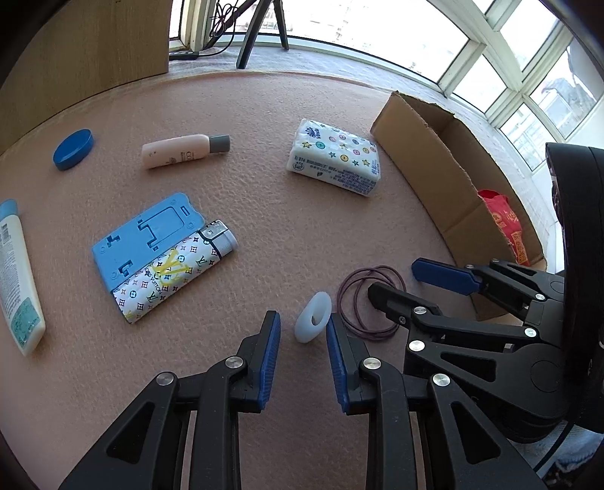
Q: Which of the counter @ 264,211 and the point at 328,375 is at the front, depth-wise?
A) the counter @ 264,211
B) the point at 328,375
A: B
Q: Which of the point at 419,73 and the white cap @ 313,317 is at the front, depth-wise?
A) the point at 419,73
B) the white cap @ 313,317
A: B
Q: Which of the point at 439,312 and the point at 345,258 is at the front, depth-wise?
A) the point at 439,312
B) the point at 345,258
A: A
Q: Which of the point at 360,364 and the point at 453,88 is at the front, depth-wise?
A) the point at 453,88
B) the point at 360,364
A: B
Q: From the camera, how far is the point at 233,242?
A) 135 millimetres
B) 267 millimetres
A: A
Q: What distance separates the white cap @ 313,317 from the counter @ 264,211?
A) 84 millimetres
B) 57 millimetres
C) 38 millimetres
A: A
